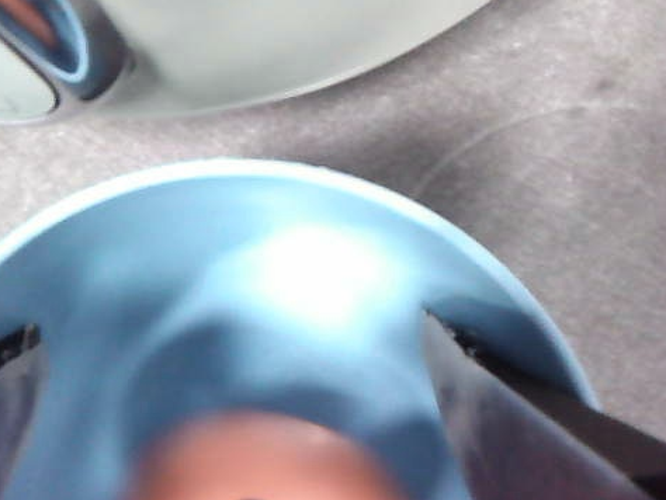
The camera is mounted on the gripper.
in my own camera frame should I move up or down so I'm pointing straight at the brown egg
Answer: Down
